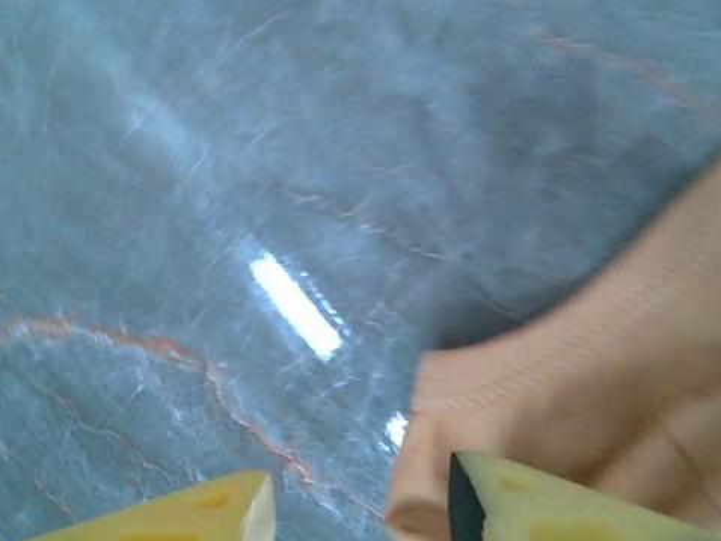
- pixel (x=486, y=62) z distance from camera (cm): 12.9
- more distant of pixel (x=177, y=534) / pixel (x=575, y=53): pixel (x=575, y=53)
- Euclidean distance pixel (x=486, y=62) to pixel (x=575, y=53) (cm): 1.8
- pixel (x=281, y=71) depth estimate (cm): 14.0
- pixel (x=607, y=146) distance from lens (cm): 12.6
